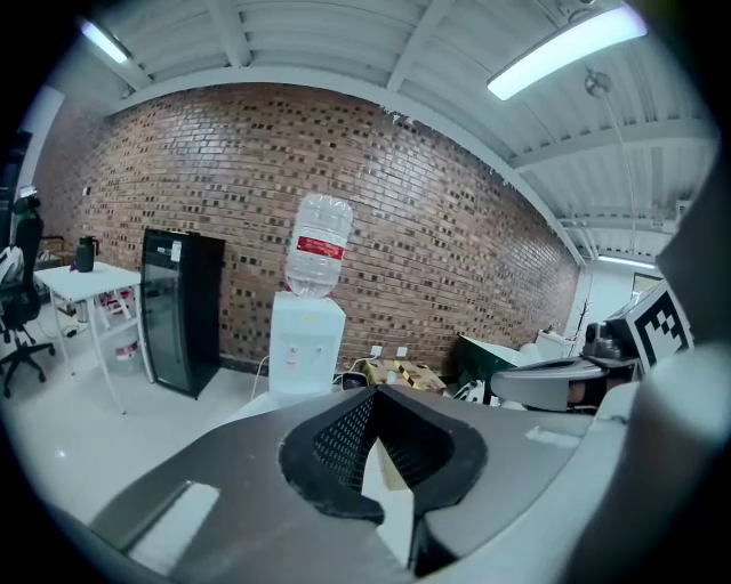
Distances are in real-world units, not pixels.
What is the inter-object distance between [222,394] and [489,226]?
257.9 cm

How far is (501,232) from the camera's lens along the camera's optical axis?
4.811 ft

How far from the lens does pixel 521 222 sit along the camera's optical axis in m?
1.53

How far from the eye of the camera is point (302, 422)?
61mm

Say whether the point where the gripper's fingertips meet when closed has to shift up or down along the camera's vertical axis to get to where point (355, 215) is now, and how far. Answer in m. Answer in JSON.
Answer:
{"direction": "up", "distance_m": 0.585}

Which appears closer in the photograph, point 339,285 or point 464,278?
point 339,285

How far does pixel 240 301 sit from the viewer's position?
40.84 inches

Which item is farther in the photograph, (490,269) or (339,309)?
(490,269)

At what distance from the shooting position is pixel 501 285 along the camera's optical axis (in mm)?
1601

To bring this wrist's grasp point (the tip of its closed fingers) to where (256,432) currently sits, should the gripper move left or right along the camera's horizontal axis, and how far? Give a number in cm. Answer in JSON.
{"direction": "left", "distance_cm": 5.2}

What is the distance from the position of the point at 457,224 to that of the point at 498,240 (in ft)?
1.93

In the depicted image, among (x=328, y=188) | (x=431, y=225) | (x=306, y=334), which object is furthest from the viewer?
(x=431, y=225)

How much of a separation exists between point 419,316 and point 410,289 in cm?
25.9

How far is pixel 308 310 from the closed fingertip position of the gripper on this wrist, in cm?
55.3

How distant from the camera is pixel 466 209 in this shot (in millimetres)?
1313

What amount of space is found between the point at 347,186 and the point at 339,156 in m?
0.23

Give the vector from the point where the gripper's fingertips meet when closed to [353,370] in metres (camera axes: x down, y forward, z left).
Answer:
(0.573, 1.204, 0.126)

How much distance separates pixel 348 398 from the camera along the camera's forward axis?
0.09 metres

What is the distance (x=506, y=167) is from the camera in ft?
4.38

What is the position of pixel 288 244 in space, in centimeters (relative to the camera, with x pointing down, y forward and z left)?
(-31.6, 105.2, 52.4)

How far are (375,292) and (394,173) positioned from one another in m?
0.90

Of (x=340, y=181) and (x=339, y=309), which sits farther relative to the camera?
(x=340, y=181)

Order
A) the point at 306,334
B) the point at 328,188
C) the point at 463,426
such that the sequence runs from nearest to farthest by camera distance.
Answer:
the point at 463,426, the point at 306,334, the point at 328,188

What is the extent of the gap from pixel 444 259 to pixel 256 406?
154.4cm

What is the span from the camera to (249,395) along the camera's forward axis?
0.94 m

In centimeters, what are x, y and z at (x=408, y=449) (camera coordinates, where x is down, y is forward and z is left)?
(8.1, 6.9, -2.1)

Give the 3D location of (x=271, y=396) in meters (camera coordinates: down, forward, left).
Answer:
(0.450, 0.622, 0.418)
